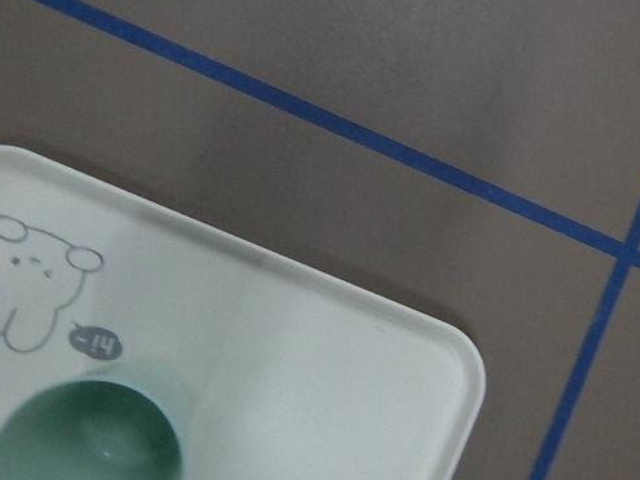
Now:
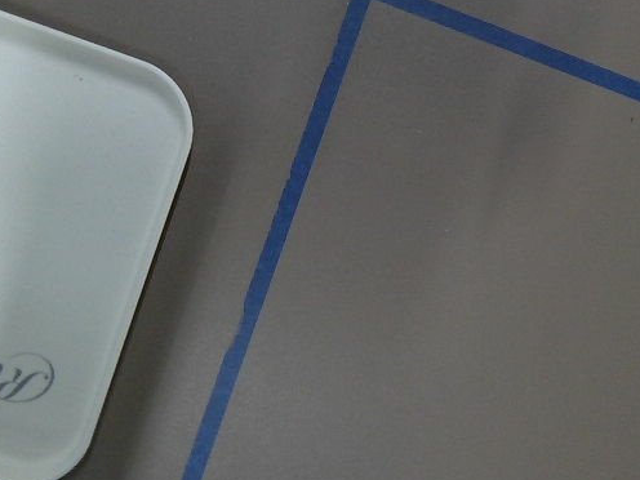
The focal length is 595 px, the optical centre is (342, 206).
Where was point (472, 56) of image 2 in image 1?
out of view
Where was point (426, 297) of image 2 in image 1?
out of view
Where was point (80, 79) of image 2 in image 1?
[381, 329]
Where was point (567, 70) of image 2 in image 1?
out of view
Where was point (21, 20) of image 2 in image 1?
[336, 276]
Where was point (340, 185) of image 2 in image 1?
[596, 432]
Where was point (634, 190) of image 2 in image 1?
out of view
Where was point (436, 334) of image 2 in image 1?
out of view
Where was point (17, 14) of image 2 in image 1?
[328, 267]
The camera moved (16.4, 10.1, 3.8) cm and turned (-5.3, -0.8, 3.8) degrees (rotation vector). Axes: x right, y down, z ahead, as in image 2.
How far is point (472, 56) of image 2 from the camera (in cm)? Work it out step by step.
Same point in image 1: out of view, so can't triangulate
Depth by eye ≈ 32.5 cm
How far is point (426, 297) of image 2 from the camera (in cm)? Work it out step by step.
Same point in image 1: out of view, so can't triangulate
Depth by eye ≈ 32.8 cm
